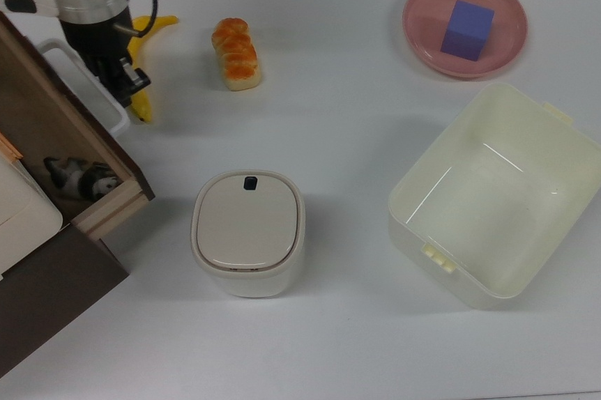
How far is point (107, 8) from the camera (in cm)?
63.7
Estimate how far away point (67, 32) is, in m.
0.672
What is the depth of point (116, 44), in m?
0.689
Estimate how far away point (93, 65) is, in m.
0.750
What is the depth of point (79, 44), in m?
0.678
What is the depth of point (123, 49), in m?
0.702
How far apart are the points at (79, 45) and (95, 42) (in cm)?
2.2
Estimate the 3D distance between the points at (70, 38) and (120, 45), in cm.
5.2
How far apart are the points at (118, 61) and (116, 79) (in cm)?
5.5
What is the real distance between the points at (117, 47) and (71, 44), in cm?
4.9
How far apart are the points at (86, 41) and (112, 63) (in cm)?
4.6
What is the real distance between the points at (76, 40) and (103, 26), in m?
0.038
